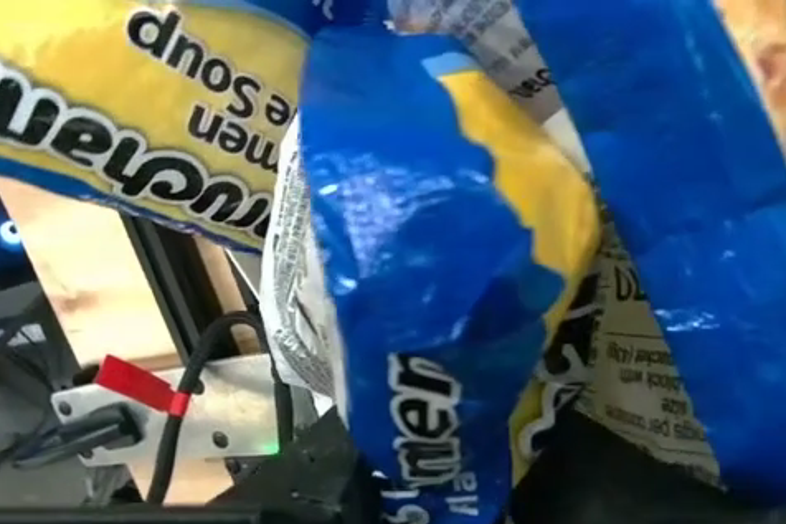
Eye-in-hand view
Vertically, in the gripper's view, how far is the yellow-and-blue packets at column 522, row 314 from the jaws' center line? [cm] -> Up 3.5 cm
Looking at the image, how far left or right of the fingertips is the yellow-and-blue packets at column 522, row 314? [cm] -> Right 0.4 cm
